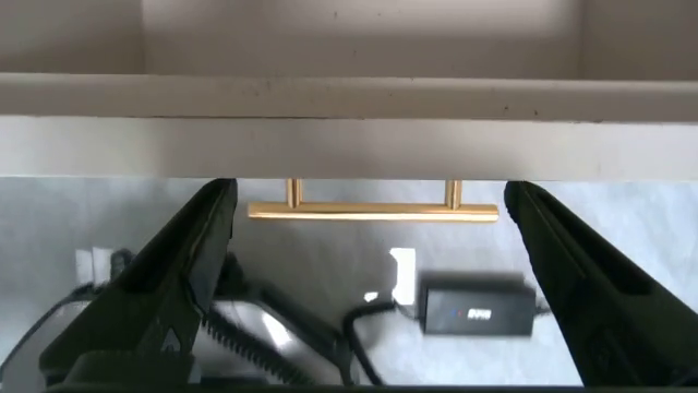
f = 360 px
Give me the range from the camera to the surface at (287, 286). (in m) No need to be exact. about 0.72 meters
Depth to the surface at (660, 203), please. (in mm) about 693 millimeters
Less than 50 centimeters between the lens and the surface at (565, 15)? yep
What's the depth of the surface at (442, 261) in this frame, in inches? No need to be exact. about 28 inches
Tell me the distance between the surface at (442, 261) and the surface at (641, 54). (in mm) about 547 millimeters
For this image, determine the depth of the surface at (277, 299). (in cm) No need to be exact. about 49 centimeters
